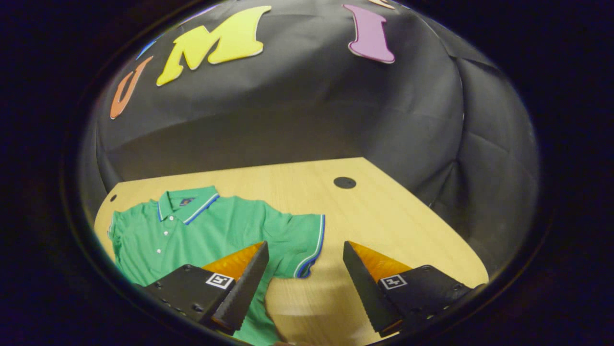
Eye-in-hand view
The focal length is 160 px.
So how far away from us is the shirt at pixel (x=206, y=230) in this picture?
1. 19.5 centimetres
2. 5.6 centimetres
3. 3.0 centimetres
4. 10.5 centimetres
1.
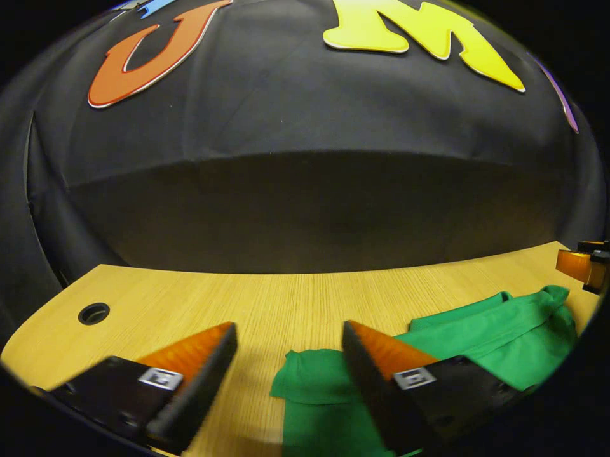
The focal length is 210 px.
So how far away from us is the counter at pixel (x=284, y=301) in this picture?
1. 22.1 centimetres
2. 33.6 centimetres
1.
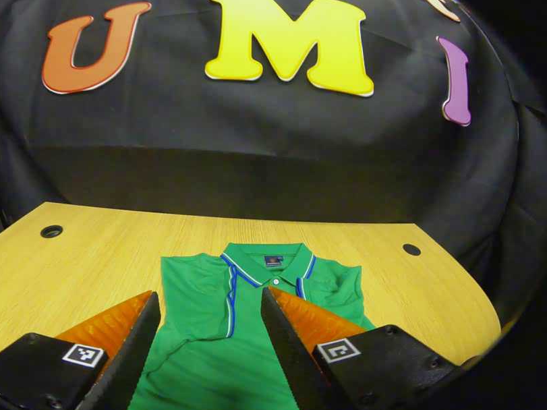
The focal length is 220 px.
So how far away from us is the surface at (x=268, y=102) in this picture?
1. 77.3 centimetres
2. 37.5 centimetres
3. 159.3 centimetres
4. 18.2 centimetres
2.
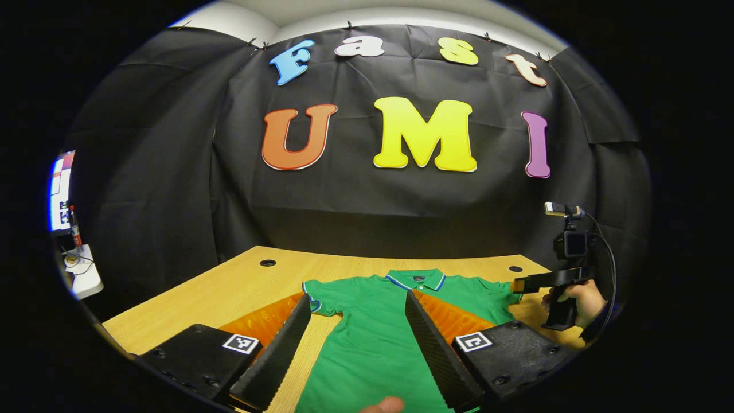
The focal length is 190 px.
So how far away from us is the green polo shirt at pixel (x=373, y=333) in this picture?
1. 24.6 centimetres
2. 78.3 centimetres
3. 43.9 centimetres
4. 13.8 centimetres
1.
